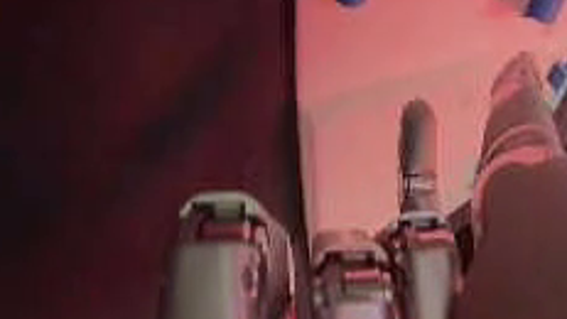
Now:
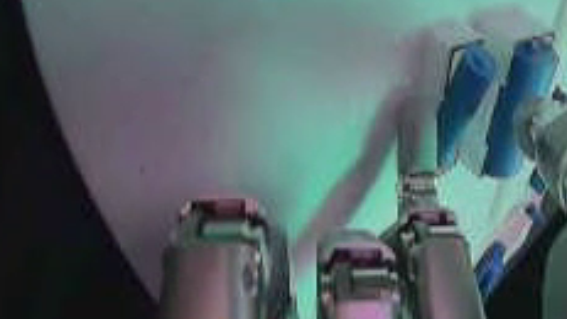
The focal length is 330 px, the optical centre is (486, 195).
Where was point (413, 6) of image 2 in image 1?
out of view
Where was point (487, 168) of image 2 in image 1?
[531, 10]
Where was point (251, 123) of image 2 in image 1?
out of view
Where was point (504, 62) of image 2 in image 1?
out of view
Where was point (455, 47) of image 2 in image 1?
out of view
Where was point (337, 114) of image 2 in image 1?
out of view
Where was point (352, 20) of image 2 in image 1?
out of view
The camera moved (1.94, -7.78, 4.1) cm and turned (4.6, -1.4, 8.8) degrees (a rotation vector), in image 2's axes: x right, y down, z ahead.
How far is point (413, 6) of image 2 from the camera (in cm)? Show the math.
Match in image 1: out of view, so can't triangulate
Estimated depth ≈ 10.7 cm
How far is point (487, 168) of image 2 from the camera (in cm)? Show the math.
Match in image 1: (531, 10)
Lens distortion: too large to triangulate
Estimated depth ≈ 17.6 cm
